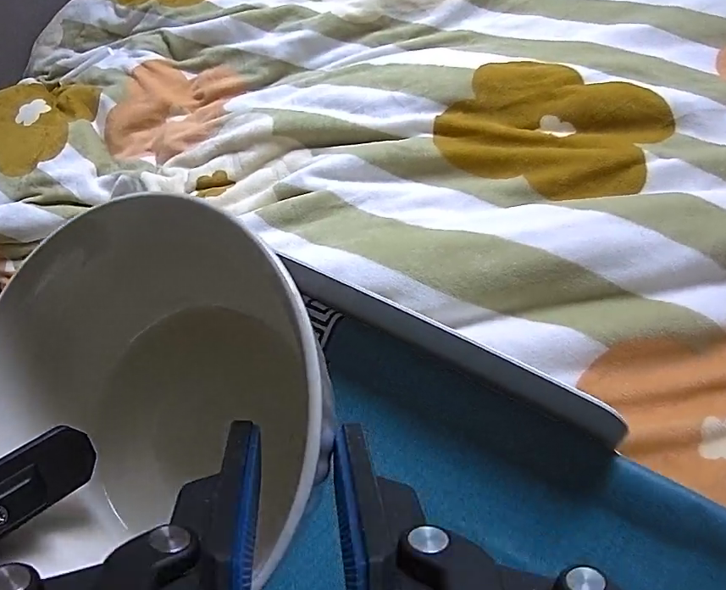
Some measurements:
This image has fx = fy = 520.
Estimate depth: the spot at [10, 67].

917 millimeters

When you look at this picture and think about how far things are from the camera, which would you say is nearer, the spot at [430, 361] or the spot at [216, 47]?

the spot at [430, 361]

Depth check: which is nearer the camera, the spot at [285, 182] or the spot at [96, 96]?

the spot at [285, 182]

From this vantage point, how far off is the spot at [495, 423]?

246 millimeters

